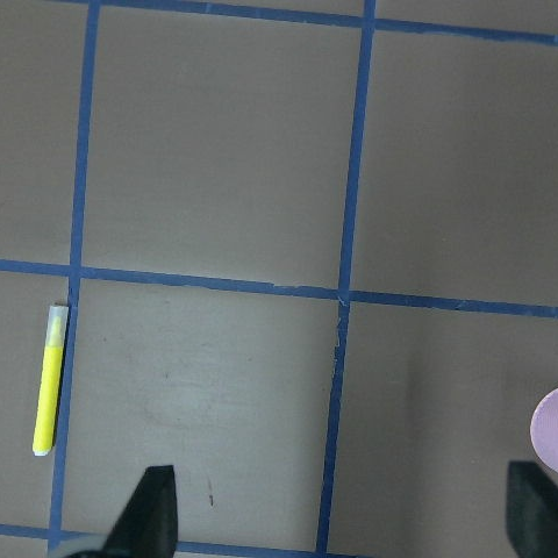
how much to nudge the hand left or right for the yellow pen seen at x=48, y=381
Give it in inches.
left 9 in

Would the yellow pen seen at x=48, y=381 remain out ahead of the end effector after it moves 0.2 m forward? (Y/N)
Y

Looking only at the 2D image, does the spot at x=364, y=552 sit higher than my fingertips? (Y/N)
N

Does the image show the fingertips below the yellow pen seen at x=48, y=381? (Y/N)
Y

